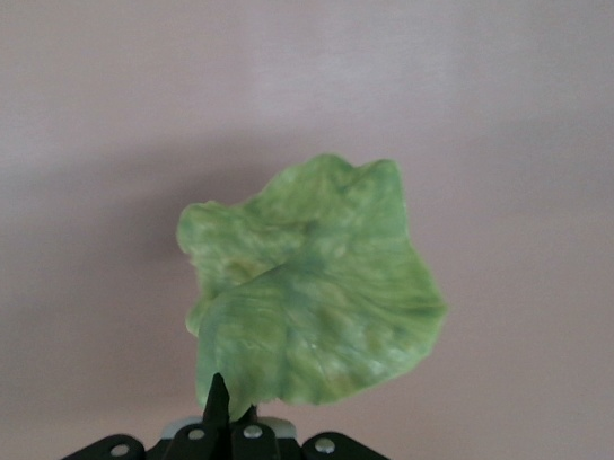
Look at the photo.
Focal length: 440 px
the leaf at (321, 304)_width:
9 centimetres
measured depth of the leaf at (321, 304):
15 centimetres
